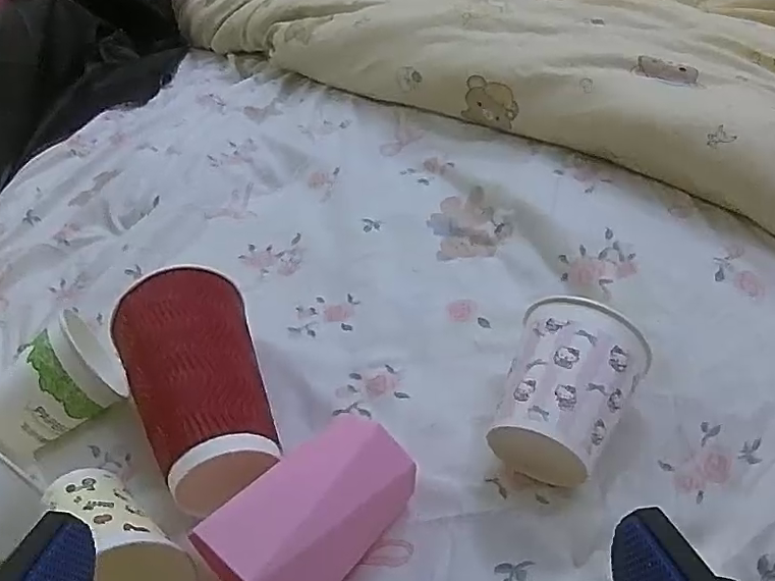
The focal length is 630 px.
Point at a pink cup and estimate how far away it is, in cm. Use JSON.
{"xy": [291, 534], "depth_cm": 24.5}
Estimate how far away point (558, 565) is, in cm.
26.0
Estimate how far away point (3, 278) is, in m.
0.506
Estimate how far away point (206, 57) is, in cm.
89.7
